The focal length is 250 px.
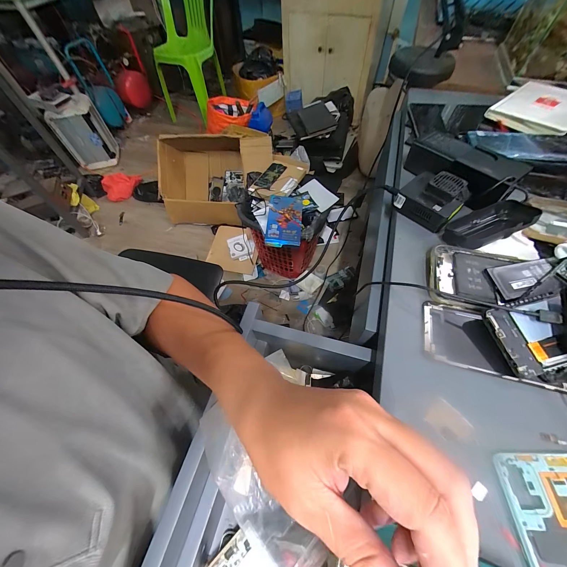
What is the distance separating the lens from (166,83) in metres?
2.05

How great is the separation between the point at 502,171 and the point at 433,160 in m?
0.11

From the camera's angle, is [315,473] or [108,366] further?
[108,366]

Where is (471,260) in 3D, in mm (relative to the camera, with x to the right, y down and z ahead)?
(241, -29, 315)

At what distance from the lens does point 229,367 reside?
0.22 metres

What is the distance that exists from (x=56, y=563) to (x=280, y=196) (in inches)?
34.79

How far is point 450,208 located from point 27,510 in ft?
1.62

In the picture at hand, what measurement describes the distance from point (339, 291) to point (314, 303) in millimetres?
123

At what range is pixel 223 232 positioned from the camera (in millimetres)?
1307

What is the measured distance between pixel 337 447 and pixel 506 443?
0.21 metres

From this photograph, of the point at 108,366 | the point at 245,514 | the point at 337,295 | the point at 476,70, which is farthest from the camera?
the point at 337,295

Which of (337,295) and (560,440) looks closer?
(560,440)

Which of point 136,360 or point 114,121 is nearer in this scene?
point 136,360

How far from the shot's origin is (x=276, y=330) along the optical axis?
0.35 meters

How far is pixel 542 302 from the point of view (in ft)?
0.87

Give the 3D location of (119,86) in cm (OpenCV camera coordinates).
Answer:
(-135.0, -162.3, 202.1)

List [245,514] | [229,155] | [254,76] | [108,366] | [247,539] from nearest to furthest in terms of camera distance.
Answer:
[108,366]
[245,514]
[247,539]
[229,155]
[254,76]

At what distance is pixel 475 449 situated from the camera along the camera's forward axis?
0.742 feet

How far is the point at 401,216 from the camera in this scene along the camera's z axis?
37.5 cm

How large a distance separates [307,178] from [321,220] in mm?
222

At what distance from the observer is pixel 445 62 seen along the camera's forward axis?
21.40 inches

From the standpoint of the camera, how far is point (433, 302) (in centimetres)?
30.1

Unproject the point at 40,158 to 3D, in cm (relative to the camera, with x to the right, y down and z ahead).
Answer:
(-171.6, -88.0, 173.4)
